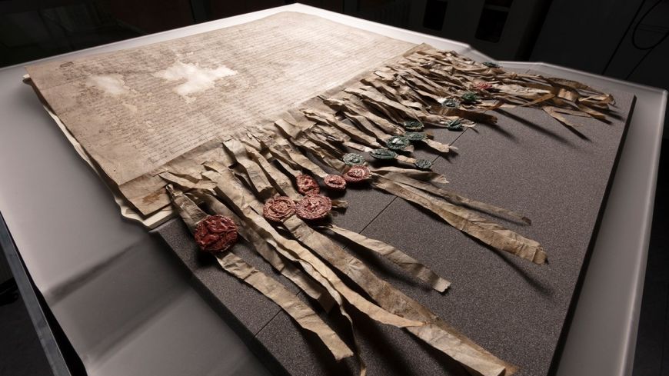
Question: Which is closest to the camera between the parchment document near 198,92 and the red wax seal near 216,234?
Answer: Going with the red wax seal.

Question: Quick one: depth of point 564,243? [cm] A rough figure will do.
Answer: I'd estimate 37 cm.

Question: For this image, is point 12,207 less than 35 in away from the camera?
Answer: Yes.

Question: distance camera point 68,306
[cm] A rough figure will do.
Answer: It's 34 cm away.

